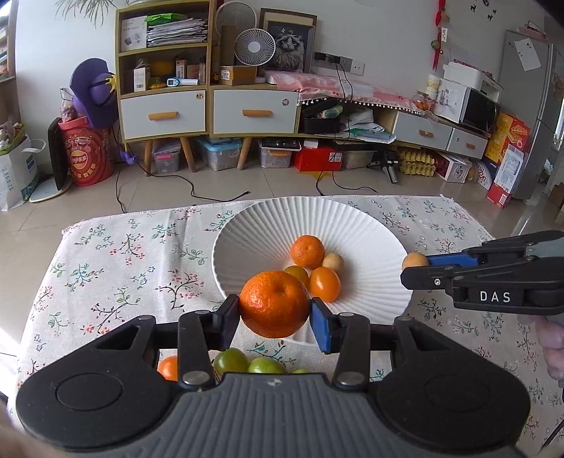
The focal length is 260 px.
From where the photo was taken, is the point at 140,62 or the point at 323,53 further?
the point at 323,53

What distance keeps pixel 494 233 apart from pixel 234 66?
5.135 ft

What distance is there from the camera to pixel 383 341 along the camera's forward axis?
0.094 m

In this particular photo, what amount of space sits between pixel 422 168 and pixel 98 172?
1.819 meters

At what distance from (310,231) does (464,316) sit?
0.767 feet

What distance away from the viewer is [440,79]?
1.199m

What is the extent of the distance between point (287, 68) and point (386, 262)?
123.3cm

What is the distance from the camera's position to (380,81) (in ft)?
4.105

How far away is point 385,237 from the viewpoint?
0.296 metres

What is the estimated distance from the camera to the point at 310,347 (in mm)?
228

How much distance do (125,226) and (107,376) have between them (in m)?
0.336

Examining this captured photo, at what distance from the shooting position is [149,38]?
0.697 m

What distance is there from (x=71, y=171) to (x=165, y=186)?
1.804 feet

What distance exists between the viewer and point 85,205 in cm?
91.2

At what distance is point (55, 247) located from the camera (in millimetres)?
723

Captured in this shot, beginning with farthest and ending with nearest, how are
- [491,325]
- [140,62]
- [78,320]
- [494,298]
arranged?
[140,62] > [491,325] > [78,320] > [494,298]

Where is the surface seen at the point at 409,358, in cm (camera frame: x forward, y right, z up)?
(6.3, 3.9, -3.4)

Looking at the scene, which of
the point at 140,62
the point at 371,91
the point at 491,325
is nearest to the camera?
the point at 491,325

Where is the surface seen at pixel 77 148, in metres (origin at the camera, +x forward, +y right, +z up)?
(0.898, -0.902, 0.423)

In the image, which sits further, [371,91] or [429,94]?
[429,94]

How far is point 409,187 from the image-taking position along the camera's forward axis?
128.5 centimetres

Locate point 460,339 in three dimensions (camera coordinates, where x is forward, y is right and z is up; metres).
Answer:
(0.236, 0.219, -0.115)

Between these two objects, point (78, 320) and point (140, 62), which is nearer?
point (78, 320)
